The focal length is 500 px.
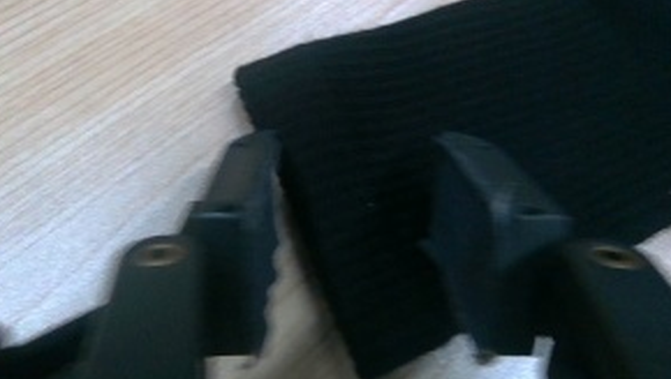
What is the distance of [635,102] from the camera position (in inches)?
4.48

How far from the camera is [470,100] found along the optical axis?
0.11m

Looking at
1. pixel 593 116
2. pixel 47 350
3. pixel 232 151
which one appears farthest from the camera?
pixel 593 116

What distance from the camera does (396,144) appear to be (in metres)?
0.10

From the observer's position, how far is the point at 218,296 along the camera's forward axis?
2.83 inches

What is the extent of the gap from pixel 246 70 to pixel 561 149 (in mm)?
71

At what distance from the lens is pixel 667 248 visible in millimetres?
109

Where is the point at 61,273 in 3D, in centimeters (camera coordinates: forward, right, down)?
(10.2, -5.7, 1.8)

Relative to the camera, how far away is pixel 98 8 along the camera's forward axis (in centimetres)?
12.5

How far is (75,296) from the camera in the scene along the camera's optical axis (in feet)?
0.33

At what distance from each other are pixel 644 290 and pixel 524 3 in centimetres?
8.7

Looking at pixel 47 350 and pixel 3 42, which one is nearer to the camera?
pixel 47 350

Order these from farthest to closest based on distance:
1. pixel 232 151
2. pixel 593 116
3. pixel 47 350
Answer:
1. pixel 593 116
2. pixel 232 151
3. pixel 47 350

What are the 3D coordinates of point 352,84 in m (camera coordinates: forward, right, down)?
(0.105, 0.003, -0.022)

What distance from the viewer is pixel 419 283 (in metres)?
0.09

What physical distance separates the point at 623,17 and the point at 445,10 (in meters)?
0.05

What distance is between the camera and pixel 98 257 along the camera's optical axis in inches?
4.09

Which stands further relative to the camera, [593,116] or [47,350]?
[593,116]

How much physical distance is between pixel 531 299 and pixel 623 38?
8.5 centimetres

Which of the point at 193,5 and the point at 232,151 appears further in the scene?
the point at 193,5

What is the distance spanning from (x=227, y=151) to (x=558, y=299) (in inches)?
2.24

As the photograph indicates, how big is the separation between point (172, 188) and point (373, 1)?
7.3cm

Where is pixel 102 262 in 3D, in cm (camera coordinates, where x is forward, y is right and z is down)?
(10.4, -4.9, 1.5)
